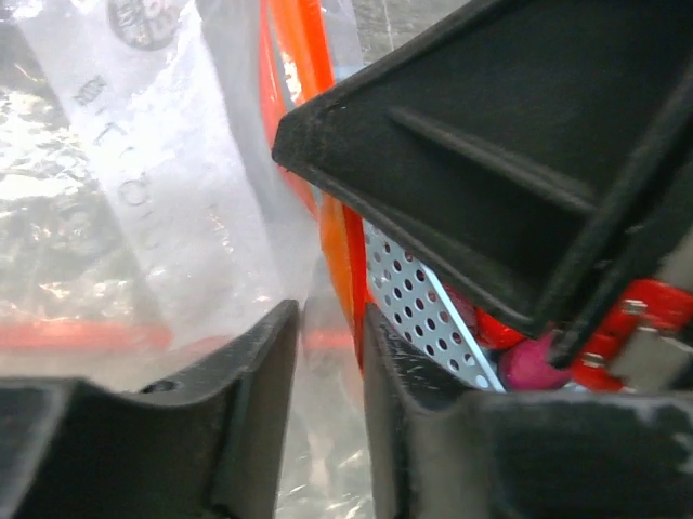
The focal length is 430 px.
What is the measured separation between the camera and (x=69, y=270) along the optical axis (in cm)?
25.2

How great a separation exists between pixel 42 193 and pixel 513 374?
344 mm

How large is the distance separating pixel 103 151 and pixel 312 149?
0.835 ft

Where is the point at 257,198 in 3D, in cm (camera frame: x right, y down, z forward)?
(-6.8, -5.0, 33.0)

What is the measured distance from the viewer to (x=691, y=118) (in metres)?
0.055

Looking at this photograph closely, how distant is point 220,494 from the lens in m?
0.068

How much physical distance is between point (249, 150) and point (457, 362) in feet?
0.754

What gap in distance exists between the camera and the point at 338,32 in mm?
472

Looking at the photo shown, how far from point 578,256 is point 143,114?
0.338 m

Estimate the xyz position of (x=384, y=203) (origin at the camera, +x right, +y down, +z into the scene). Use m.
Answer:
(0.009, -0.013, 0.097)

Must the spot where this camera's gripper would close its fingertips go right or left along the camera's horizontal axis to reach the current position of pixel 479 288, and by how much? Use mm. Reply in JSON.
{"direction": "right", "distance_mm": 24}

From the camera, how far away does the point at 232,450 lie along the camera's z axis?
0.231 feet

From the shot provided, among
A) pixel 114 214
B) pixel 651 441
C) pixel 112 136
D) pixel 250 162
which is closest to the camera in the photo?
pixel 651 441

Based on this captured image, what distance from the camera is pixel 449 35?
8.1cm

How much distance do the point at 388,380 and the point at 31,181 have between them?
0.930 feet

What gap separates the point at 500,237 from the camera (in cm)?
8.3

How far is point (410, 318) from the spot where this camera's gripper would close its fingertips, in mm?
152

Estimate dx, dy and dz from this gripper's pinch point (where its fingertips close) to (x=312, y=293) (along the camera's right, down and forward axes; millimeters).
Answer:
(-25, 4, 163)

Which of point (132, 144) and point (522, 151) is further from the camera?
point (132, 144)

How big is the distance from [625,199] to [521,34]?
0.036m

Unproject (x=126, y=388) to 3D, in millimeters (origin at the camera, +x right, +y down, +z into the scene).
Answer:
(-124, 71, 238)

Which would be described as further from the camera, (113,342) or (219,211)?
(219,211)

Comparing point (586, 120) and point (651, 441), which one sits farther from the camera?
point (586, 120)

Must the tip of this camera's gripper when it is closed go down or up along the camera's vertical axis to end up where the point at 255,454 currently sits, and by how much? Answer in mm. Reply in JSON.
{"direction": "down", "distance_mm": 21}

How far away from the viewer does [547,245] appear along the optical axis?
77 mm

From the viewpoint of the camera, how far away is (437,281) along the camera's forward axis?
0.256 meters

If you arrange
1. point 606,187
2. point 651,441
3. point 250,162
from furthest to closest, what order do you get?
point 250,162
point 606,187
point 651,441
